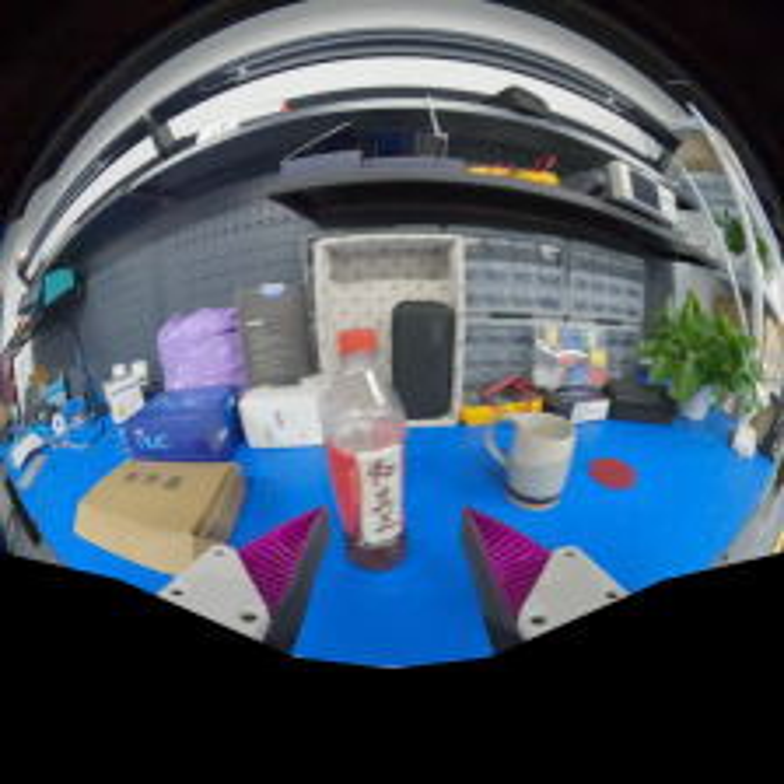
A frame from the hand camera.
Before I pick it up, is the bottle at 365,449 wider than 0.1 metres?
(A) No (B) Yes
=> A
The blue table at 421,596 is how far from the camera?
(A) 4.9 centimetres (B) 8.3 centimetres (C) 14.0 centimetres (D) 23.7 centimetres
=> D
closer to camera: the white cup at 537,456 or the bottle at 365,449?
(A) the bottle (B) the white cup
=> A
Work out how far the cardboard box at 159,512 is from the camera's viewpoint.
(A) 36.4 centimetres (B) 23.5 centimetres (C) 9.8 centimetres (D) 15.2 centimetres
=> B
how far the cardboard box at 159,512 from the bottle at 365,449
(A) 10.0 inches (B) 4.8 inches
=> A
